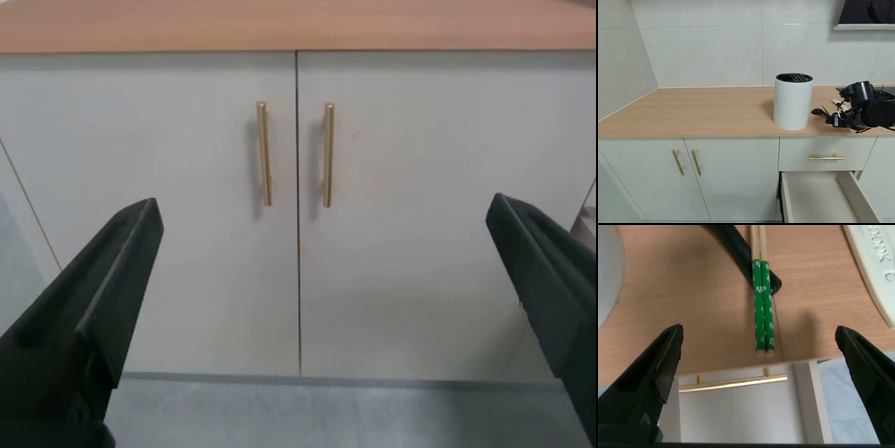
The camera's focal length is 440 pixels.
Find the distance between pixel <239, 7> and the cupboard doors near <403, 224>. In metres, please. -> 0.349m.
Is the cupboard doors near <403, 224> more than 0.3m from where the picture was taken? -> Yes.
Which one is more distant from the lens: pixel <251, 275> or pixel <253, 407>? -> Pixel <253, 407>.
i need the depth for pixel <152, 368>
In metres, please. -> 0.836m.
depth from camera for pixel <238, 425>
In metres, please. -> 0.898m.
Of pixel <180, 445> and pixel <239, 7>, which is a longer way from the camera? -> Pixel <180, 445>.
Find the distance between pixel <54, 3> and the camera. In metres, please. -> 0.595m.
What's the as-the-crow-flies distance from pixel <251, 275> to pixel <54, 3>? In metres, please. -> 0.460m.
